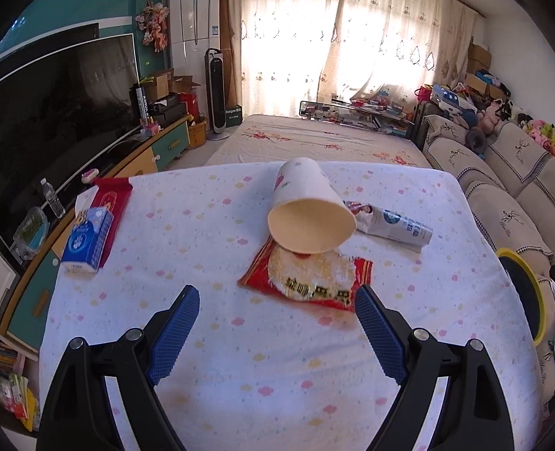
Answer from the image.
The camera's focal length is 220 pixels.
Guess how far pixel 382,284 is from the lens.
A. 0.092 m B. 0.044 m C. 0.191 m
C.
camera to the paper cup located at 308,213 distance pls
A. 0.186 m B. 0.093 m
A.
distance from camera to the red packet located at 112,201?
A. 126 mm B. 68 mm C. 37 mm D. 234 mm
D.
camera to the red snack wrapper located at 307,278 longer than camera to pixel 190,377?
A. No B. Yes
B.
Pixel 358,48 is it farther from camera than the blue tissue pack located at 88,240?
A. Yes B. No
A.
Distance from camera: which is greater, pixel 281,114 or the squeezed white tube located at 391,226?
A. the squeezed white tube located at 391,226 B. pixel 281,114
B.
